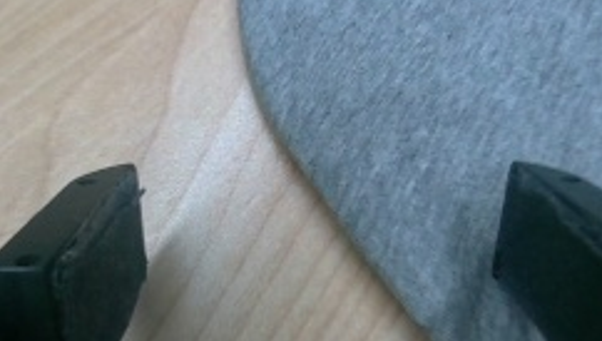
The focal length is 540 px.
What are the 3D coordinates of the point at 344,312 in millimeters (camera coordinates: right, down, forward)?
(8, 27, 103)

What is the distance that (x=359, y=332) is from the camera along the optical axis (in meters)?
0.10

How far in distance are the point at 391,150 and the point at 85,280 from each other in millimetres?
70

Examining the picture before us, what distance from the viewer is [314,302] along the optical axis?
0.10m

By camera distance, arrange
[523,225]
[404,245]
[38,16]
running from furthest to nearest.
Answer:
[38,16] → [404,245] → [523,225]

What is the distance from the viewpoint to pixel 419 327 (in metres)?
0.10

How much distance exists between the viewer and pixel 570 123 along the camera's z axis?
4.77 inches

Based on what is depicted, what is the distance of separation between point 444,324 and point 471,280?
0.035 ft

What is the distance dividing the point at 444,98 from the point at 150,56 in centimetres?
6.8

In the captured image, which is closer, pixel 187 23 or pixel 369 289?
pixel 369 289

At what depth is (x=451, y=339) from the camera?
99 millimetres

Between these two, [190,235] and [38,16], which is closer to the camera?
[190,235]

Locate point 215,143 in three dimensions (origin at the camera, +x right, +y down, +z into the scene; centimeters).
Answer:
(-1.9, -0.6, 11.8)

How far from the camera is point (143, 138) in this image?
11.8cm

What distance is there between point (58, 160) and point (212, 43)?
1.76 inches

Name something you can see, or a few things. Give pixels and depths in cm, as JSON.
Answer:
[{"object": "hat", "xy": [551, 46], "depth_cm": 13.0}]

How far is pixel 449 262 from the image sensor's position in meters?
0.11

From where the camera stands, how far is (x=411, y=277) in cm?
10.5
